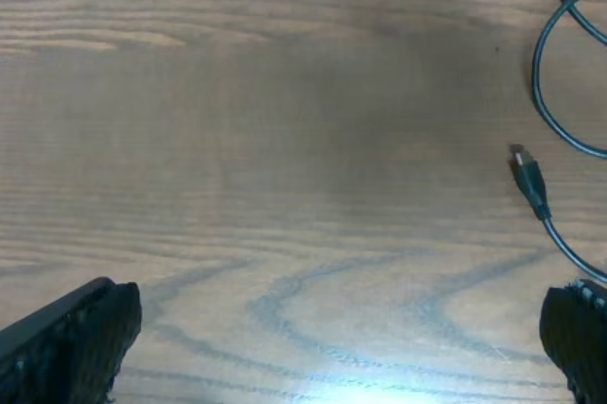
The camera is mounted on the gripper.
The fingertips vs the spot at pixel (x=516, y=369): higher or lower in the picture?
higher
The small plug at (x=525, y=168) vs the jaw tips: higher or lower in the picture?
higher
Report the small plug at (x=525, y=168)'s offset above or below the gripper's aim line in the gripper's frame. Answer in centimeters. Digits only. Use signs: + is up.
-10.2
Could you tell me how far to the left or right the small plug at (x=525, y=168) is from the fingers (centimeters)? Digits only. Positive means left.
-13.4
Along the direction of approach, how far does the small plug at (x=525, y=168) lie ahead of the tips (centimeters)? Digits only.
23.7
